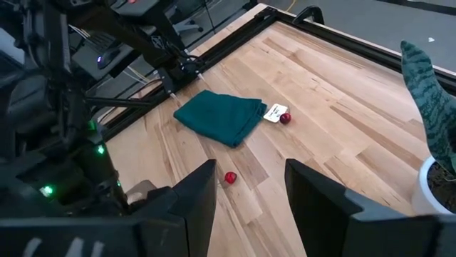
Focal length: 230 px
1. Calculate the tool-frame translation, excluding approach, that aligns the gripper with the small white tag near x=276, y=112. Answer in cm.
right: 8.5; down: 9.2
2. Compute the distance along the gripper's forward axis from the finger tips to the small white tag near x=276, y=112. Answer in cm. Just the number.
39.9
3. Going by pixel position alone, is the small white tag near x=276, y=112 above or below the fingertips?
above
